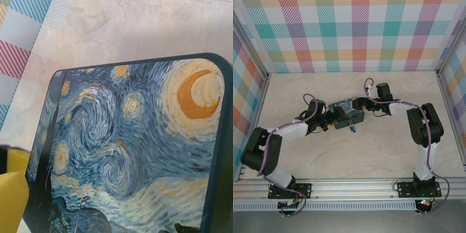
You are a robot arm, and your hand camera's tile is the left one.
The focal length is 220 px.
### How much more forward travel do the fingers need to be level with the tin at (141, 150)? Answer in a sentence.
Along where the gripper points, the separation between its tips and the tin at (141, 150) is 1.2 centimeters.

